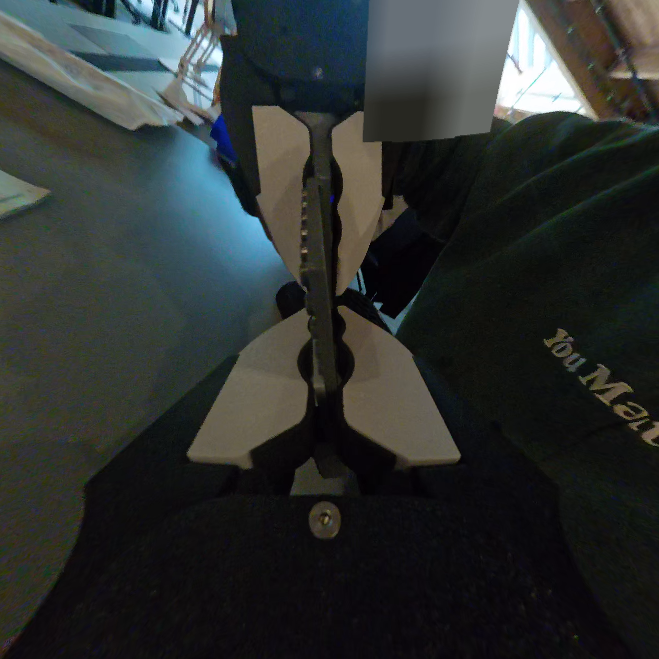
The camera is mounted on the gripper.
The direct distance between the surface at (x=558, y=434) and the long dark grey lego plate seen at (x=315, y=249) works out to 19.8 cm.
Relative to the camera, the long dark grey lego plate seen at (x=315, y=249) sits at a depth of 7.8 cm.
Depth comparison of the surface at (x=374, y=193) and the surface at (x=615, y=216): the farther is the surface at (x=615, y=216).
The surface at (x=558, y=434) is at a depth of 17.4 cm.
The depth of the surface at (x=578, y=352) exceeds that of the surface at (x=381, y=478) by 11.8 cm.
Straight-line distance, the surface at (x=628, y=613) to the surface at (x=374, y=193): 23.1 cm.
